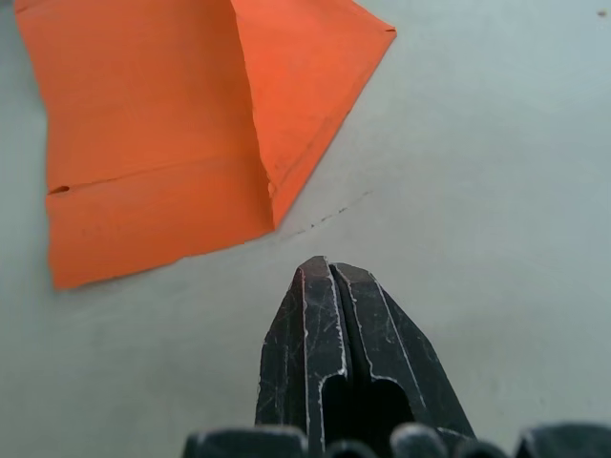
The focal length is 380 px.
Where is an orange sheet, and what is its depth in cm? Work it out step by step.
Pixel: (196, 112)
Opposite edges: (47, 143), (353, 101)
Size in the image = √((353 - 47)² + (143 - 101)²) = 309 px
Real size ≈ 11.9 cm
Depth = focal length · real size / size in the image = 380 · 11.9 / 309 = 14.6 cm
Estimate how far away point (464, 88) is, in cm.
14.8
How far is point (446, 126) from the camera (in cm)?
14.1
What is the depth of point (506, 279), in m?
0.118
